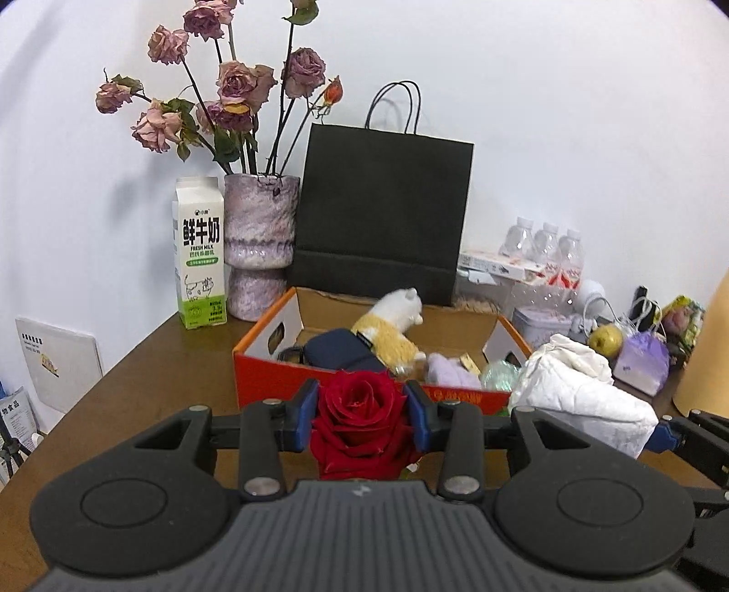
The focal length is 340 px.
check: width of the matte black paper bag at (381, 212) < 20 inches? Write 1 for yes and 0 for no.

1

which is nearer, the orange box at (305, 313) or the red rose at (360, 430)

The closer one is the red rose.

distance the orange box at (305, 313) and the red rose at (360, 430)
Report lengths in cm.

About 42 centimetres.

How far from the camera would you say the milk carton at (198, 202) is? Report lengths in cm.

Depth: 44 centimetres.

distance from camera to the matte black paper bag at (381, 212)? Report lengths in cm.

Estimated at 50 centimetres.

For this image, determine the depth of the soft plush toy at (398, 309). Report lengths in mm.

About 451 millimetres.

